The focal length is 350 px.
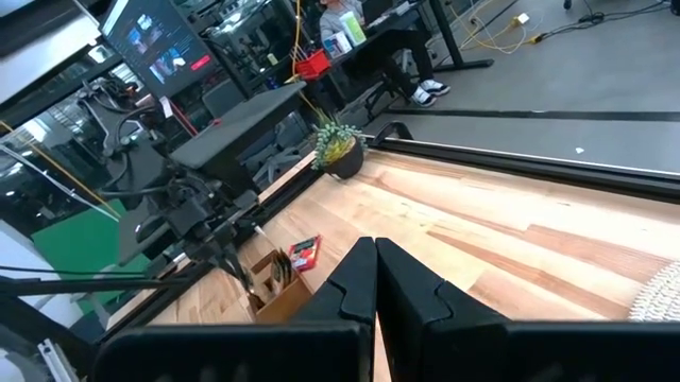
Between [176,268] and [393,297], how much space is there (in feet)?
2.98

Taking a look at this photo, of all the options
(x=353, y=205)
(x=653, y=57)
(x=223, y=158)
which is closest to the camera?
(x=353, y=205)

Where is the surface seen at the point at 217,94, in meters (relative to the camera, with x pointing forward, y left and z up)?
(3.114, 1.173, 0.880)

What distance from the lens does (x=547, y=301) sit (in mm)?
320

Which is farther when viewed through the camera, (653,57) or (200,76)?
(653,57)

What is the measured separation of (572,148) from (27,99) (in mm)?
4244

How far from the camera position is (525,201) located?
431mm

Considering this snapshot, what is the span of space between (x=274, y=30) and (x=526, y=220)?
3.52 meters

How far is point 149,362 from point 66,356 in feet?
2.82

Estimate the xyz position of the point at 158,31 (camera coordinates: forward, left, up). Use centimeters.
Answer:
(109.4, 60.2, 51.6)

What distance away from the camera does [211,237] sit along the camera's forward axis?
48.3 cm

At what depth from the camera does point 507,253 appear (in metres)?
0.39

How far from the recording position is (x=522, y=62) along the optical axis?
2.75 metres

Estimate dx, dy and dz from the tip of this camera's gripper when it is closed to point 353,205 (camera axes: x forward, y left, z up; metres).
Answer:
(0.537, -0.002, -0.007)

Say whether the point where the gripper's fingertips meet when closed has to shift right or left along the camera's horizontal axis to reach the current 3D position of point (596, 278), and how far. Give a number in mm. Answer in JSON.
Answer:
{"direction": "right", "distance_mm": 219}

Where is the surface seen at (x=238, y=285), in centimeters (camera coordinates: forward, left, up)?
(64.1, 20.1, -17.6)

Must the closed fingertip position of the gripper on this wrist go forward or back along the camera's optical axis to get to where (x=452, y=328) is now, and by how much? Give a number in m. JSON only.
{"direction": "back", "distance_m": 0.057}

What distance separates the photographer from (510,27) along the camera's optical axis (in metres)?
3.44

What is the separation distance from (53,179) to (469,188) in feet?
13.01

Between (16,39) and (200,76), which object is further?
(16,39)

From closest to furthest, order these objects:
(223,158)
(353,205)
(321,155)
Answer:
(353,205) < (321,155) < (223,158)

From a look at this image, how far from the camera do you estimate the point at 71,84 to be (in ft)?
10.29

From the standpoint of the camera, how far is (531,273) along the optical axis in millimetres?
350

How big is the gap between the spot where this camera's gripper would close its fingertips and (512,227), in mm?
354

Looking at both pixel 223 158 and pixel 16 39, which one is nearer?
pixel 223 158

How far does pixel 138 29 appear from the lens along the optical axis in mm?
1147

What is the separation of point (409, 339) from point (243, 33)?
3722 mm
